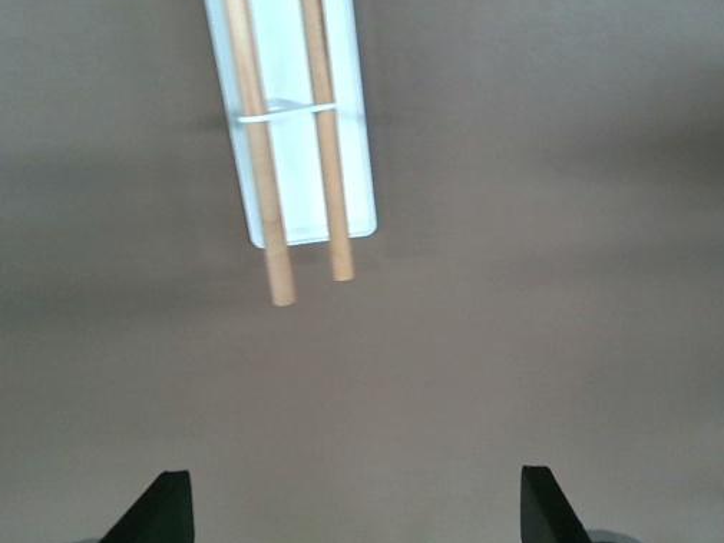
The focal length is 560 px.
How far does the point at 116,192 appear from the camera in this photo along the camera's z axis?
45.6 centimetres

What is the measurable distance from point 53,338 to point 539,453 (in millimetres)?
486

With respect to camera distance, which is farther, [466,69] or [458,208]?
[458,208]

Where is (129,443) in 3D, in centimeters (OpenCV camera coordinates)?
(-21.9, 16.3, 53.8)

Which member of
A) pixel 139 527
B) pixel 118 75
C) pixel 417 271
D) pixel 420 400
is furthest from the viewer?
pixel 420 400

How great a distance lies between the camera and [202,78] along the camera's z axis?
431 millimetres

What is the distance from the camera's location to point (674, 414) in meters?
0.583

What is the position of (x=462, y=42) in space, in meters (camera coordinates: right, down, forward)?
(0.080, -0.182, 0.435)

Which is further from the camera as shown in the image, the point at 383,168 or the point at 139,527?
the point at 383,168

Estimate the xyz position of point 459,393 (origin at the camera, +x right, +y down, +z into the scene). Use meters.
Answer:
(0.098, 0.121, 0.550)

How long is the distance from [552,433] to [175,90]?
1.596ft

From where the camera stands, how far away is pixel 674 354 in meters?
0.556

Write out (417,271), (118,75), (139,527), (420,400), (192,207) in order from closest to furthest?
(139,527) → (118,75) → (192,207) → (417,271) → (420,400)

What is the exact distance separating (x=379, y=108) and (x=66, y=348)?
0.341 meters

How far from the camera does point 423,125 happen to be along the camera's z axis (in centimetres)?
45.6

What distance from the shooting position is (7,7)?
1.329ft

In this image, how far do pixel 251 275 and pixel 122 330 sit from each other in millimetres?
124

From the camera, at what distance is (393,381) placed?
0.540 m

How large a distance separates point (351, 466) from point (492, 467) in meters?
0.151

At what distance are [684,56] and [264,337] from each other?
0.439 meters

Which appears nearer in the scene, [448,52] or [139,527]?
[139,527]

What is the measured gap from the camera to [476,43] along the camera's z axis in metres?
0.436

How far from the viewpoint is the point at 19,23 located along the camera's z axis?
1.342 feet
